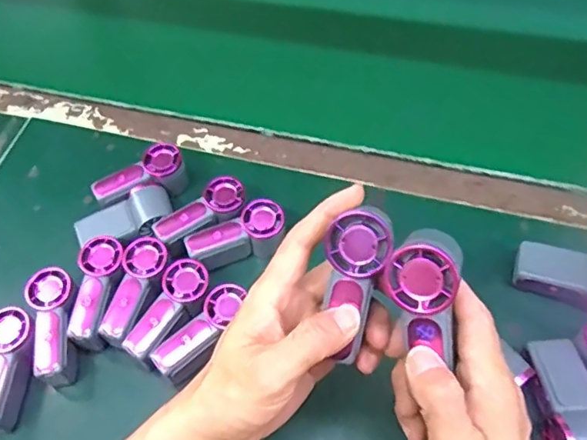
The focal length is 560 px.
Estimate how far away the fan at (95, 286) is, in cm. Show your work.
Edges: (103, 235), (88, 349)
Real span ~ 10.2 cm
Span in pixels = sqrt((103 - 88)**2 + (349 - 235)**2) = 115 px
Depth = focal length * real span / span in pixels = 560 * 10.2 / 115 = 49.7 cm
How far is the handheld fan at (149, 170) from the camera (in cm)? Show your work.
Edges: (90, 187), (186, 173)
Real span ~ 9.8 cm
Span in pixels = sqrt((186 - 90)**2 + (187 - 173)**2) = 97 px
Depth = focal length * real span / span in pixels = 560 * 9.8 / 97 = 56.6 cm
